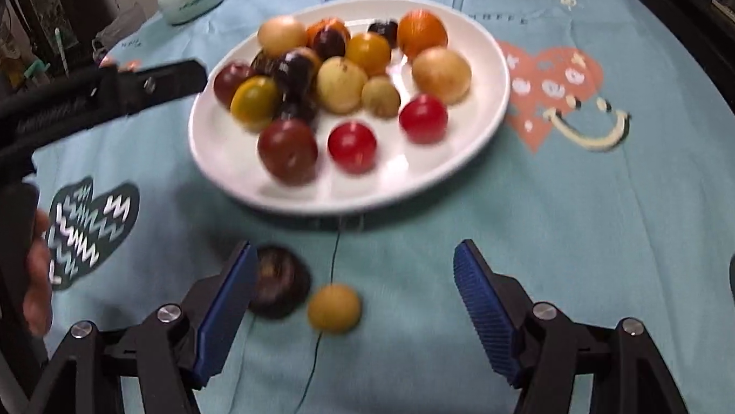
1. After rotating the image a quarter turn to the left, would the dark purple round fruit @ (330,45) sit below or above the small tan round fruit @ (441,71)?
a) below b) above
a
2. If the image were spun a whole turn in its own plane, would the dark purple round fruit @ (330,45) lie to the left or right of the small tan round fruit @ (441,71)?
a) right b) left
b
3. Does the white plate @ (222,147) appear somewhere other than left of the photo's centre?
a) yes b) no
b
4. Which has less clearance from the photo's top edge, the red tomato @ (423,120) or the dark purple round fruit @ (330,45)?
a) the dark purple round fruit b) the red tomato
a
